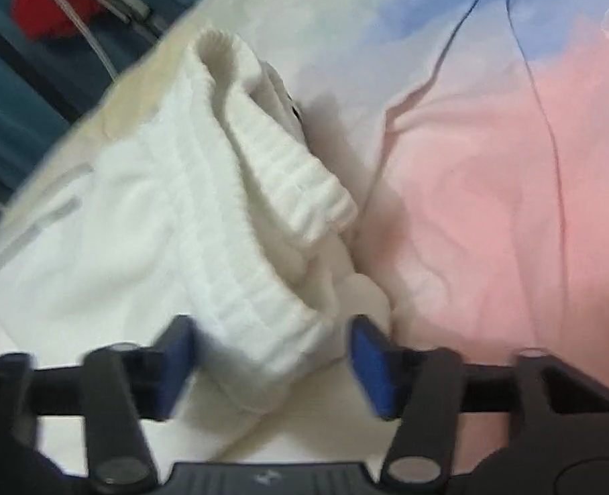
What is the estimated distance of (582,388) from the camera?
75mm

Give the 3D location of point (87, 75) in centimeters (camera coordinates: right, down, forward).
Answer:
(-74.3, -58.7, 152.8)

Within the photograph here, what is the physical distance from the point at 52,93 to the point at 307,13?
1.05 m

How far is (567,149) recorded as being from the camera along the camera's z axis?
19.1 cm

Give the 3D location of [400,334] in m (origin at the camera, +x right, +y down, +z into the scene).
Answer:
(0.040, 0.036, 0.202)

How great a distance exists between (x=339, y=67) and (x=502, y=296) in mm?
204

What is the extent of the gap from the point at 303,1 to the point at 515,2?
0.682 ft

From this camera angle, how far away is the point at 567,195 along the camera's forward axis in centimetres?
18.5

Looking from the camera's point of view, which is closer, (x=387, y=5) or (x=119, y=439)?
(x=119, y=439)

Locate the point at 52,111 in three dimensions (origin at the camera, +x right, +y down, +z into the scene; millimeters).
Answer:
(-946, -507, 1659)

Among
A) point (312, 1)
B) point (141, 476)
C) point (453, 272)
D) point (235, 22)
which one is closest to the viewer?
point (141, 476)

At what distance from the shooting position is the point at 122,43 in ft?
4.77

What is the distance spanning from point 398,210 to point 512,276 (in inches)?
2.62

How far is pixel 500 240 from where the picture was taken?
193mm

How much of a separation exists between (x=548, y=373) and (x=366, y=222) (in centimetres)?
16.2

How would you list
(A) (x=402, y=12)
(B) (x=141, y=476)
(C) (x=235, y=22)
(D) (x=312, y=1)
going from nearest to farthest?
1. (B) (x=141, y=476)
2. (A) (x=402, y=12)
3. (D) (x=312, y=1)
4. (C) (x=235, y=22)

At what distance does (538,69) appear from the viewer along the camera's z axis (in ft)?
0.69

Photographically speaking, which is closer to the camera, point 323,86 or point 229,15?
point 323,86

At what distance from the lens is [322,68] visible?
13.10 inches

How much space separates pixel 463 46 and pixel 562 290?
0.15m

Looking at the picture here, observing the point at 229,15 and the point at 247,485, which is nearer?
the point at 247,485

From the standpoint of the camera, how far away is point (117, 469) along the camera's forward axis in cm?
5.8

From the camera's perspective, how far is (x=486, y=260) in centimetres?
19.3
